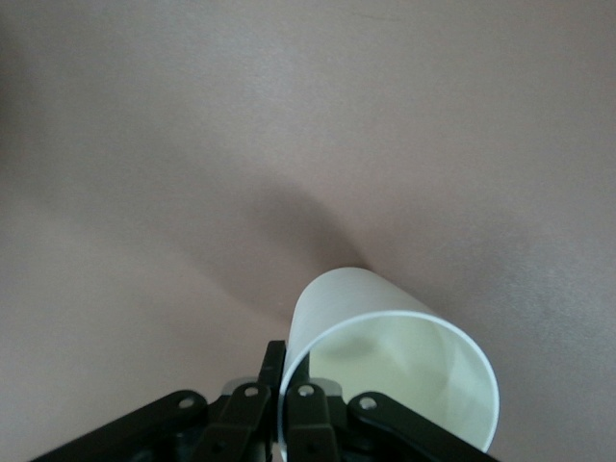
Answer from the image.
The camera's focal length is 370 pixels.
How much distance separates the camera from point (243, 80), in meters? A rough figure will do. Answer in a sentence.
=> The z-distance from the camera to point (243, 80) is 0.20m.
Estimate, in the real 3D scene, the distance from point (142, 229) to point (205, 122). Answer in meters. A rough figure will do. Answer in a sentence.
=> In the real scene, point (142, 229) and point (205, 122) are separated by 0.07m, point to point.
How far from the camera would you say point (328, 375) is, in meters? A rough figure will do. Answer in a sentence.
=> Point (328, 375) sits 0.21m from the camera.
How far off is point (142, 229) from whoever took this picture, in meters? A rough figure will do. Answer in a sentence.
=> In this image, the depth of point (142, 229) is roughly 0.22m.
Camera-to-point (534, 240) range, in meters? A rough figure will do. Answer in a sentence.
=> The image puts point (534, 240) at a depth of 0.20m.
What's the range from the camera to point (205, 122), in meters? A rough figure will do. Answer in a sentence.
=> From the lens, point (205, 122) is about 0.21m away.
